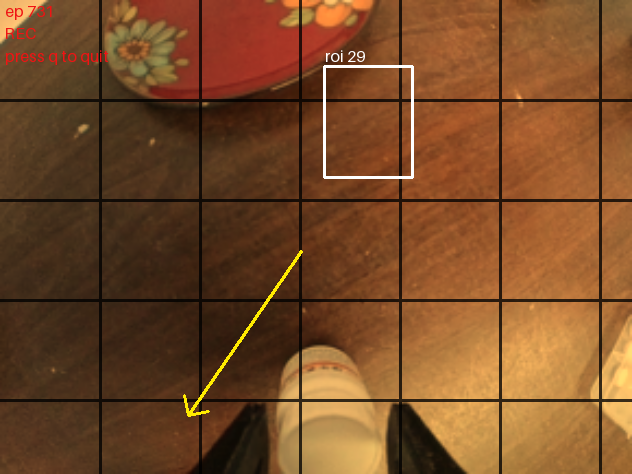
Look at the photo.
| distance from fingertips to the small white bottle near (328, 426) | 15 mm |
